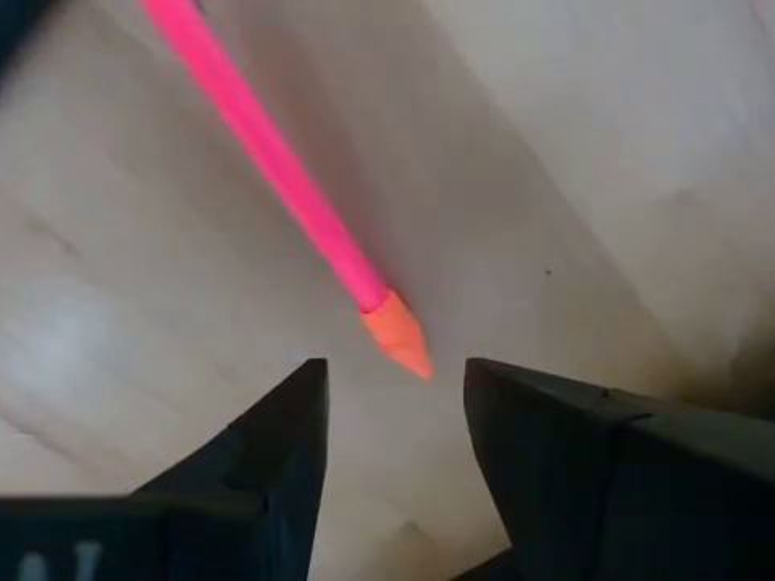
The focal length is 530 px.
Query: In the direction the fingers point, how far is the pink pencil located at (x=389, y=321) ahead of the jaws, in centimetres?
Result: 1.8
